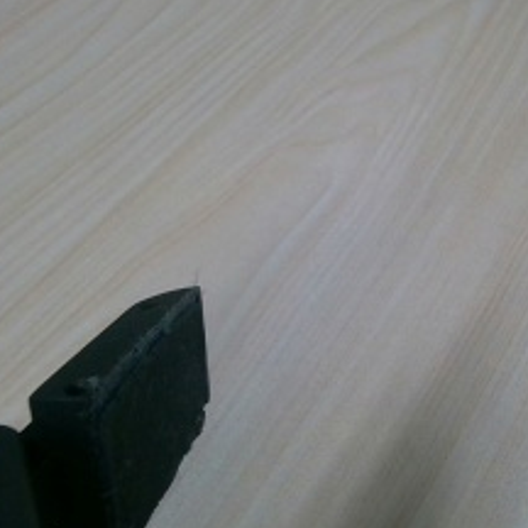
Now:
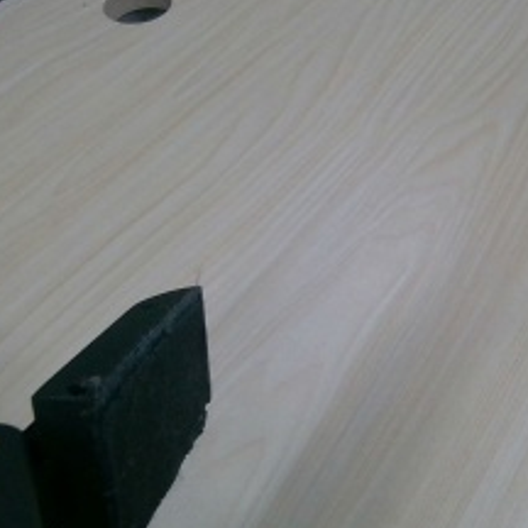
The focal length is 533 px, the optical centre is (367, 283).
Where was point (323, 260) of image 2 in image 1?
[215, 176]
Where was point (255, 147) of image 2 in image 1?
[137, 36]
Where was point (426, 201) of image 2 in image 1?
[366, 96]
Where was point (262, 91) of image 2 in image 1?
out of view
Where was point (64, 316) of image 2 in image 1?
out of view
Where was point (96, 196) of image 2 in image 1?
out of view
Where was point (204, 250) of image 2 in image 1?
[48, 168]
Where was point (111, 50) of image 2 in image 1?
out of view
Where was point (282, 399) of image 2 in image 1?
hidden
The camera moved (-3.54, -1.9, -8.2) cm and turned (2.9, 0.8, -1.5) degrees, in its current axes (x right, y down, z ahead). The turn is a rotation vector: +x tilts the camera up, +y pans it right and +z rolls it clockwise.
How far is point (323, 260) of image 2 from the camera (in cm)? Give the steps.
Same point in image 1: (215, 176)
Lens distortion: small
With the camera's turn undone = (215, 176) rotated by (-2.9, -0.8, 1.5) degrees = (211, 199)
Shift in x = 211 - 323 = -112 px
Pixels from centre = 211 - 367 = -156 px
Depth = (focal length * move right - pixels from centre * move ahead) / shift = (533 * (-3.54) - (-156) * (-8.2)) / (-112) = (-1886.82 - 1279.2) / (-112) = -3166.02 / (-112) = 28.3 cm
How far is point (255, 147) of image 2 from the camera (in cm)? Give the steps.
Same point in image 1: (137, 36)
Lens distortion: small
With the camera's turn undone = (137, 36) rotated by (-2.9, -0.8, 1.5) degrees = (139, 61)
Shift in x = 139 - 255 = -116 px
Pixels from centre = 139 - 367 = -228 px
Depth = (focal length * move right - pixels from centre * move ahead) / shift = (533 * (-3.54) - (-228) * (-8.2)) / (-116) = (-1886.82 - 1869.6) / (-116) = -3756.42 / (-116) = 32.4 cm
